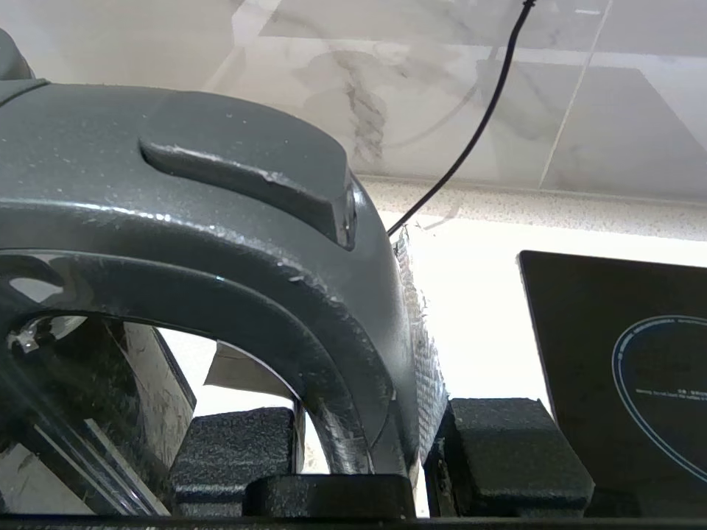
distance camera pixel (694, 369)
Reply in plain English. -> It's roughly 0.48 m from the lens.
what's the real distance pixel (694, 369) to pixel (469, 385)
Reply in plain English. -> It's about 0.21 m.
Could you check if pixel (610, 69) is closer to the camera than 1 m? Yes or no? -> Yes.
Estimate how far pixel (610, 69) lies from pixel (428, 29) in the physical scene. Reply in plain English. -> About 0.18 m apart.
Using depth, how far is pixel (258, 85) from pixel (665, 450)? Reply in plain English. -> They're about 0.51 m apart.
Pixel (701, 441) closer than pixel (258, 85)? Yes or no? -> Yes.
